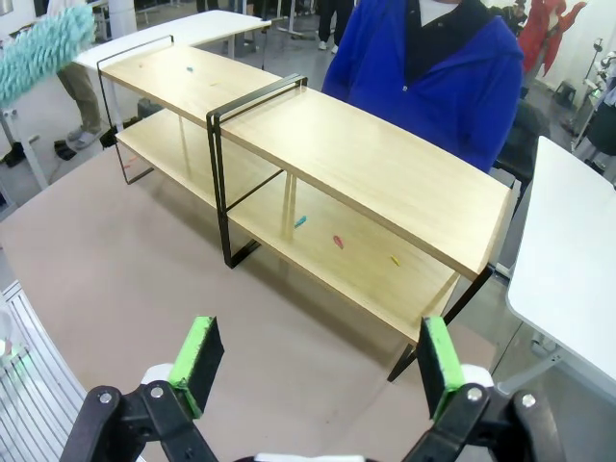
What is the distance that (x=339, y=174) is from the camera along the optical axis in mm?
425

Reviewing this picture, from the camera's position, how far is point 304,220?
0.616 m

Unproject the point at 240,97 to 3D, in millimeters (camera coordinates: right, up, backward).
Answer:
(-113, 231, -536)

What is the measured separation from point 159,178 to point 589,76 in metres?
5.607

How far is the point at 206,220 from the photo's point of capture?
80.3 cm

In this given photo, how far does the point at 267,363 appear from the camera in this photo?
598mm

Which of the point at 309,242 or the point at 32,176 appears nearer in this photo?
the point at 309,242

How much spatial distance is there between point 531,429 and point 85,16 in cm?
62.6

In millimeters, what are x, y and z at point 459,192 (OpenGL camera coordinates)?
(204, 61, -438)

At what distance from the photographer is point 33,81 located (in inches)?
14.89

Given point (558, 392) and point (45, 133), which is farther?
point (45, 133)

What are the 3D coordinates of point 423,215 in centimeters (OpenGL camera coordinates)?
(13.6, 2.7, -39.6)

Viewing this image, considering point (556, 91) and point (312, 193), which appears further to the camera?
point (556, 91)

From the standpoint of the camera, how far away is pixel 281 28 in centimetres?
408.4

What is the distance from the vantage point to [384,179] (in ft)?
1.414

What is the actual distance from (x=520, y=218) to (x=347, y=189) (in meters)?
2.050

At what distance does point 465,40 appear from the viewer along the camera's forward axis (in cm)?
57.4

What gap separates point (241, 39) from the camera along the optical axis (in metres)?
3.520

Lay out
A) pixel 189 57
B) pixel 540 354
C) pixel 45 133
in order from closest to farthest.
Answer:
pixel 189 57 < pixel 540 354 < pixel 45 133

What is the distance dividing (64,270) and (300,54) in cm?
360.4

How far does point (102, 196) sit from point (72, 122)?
7.844 ft

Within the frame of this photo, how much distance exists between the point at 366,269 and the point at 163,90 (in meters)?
0.467

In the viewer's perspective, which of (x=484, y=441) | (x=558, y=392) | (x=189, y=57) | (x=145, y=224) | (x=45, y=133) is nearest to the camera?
(x=484, y=441)
